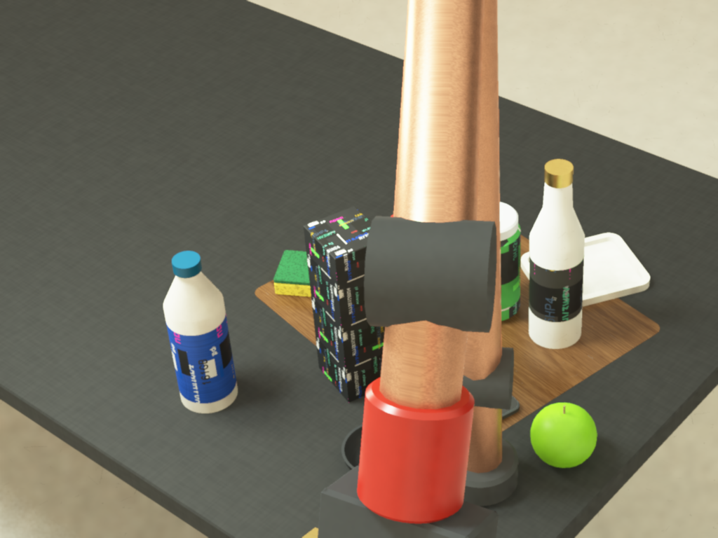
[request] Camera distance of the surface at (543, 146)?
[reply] Along the camera's viewing axis, the surface at (543, 146) is 2.01 m out.
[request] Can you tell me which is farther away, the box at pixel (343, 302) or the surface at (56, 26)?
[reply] Comparing the box at pixel (343, 302) with the surface at (56, 26), the object at greater depth is the surface at (56, 26).
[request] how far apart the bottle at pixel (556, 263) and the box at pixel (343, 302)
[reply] The bottle at pixel (556, 263) and the box at pixel (343, 302) sit about 0.24 m from each other.
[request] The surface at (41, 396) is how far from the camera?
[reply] The distance from the camera to the surface at (41, 396) is 1.68 m.
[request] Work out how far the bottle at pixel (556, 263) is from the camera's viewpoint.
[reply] The distance from the camera to the bottle at pixel (556, 263) is 1.61 m.
